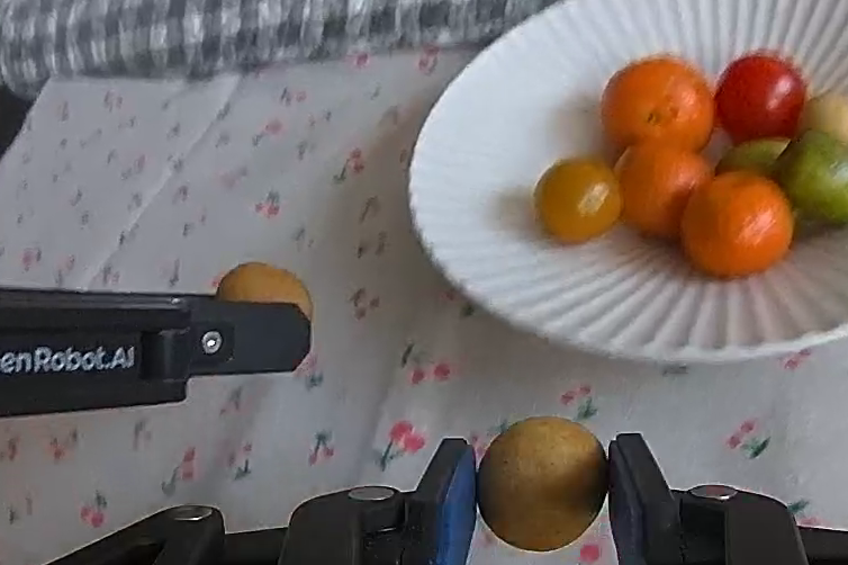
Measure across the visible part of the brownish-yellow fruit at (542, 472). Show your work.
Actual size: about 2.2 cm
Endpoints: (542, 418), (542, 552)
Size in the image = 552 - 418 = 134 px
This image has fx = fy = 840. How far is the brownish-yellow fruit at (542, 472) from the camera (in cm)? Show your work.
Distance = focal length * actual size / size in the image = 840 * 2.2 / 134 = 13.8 cm
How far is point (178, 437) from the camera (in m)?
0.290
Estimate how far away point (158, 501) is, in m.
0.269
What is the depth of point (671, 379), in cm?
25.9
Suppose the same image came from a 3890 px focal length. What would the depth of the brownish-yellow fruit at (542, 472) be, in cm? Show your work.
Distance = focal length * actual size / size in the image = 3890 * 2.2 / 134 = 63.9 cm
